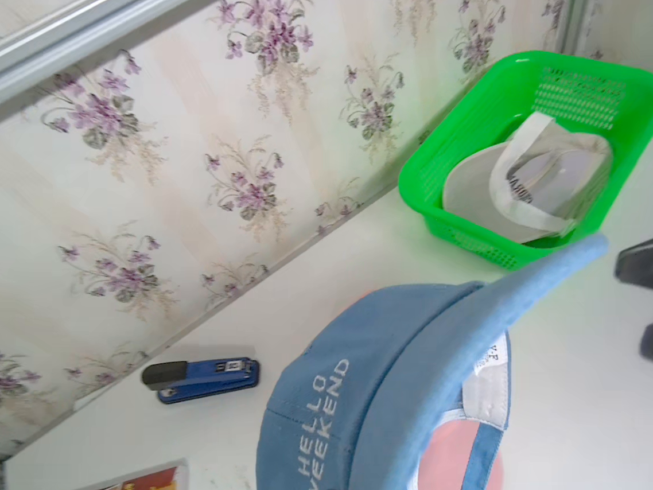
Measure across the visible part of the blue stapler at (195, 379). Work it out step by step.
Real span ≈ 14.9 cm
Opposite edges: (146, 386), (259, 370)
Span in pixels = √((259 − 146)² + (386 − 370)²) = 114 px
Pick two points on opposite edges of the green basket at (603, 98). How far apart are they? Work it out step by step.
Real span ≈ 27.3 cm
Opposite edges: (458, 103), (616, 197)
Span in pixels = √((616 − 458)² + (197 − 103)²) = 184 px
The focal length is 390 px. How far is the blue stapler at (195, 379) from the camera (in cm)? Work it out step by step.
Depth = focal length × real span ÷ span in pixels = 390 × 14.9 ÷ 114 = 51.0 cm
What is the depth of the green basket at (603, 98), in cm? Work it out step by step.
Depth = focal length × real span ÷ span in pixels = 390 × 27.3 ÷ 184 = 57.9 cm
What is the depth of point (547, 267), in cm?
8.5
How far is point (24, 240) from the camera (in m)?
0.458
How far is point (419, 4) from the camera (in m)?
0.564
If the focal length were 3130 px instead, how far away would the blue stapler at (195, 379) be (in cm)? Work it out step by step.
Depth = focal length × real span ÷ span in pixels = 3130 × 14.9 ÷ 114 = 409.1 cm
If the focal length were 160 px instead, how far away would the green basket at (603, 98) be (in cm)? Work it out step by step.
Depth = focal length × real span ÷ span in pixels = 160 × 27.3 ÷ 184 = 23.7 cm
